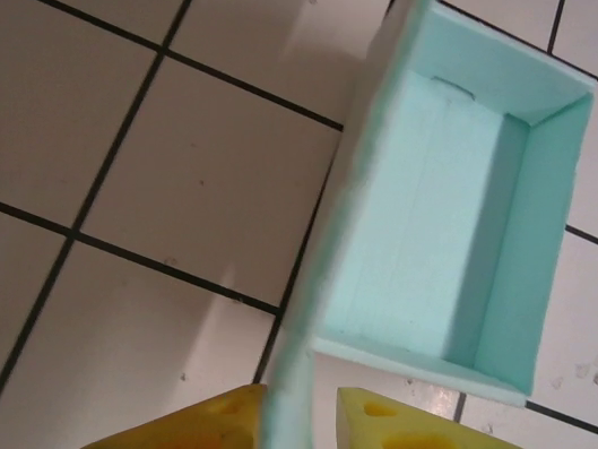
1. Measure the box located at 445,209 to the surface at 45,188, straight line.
19.4 cm
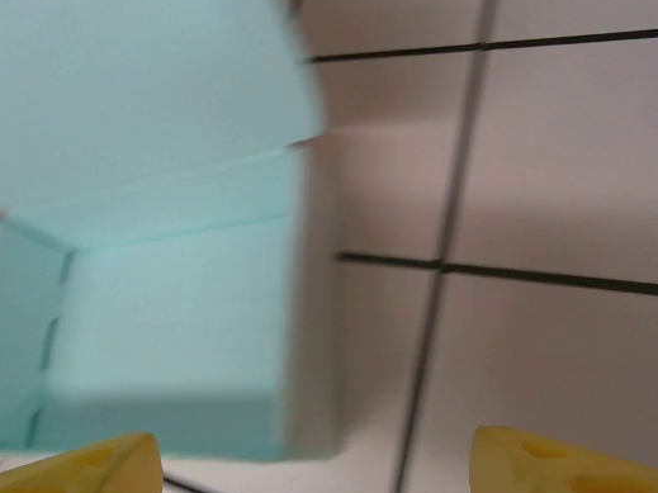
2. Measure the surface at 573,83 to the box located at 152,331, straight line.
19.9 cm
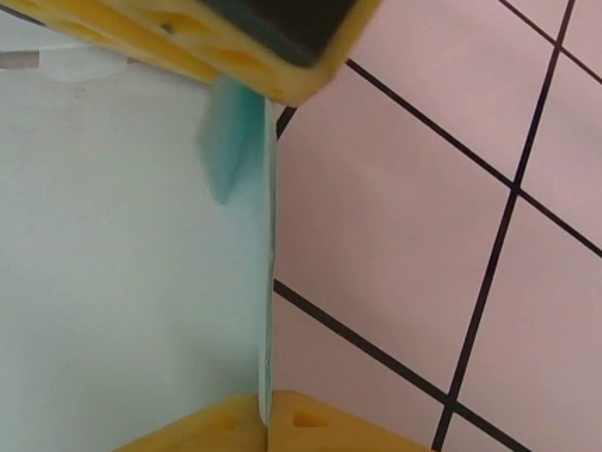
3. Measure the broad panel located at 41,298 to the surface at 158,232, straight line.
3.6 cm
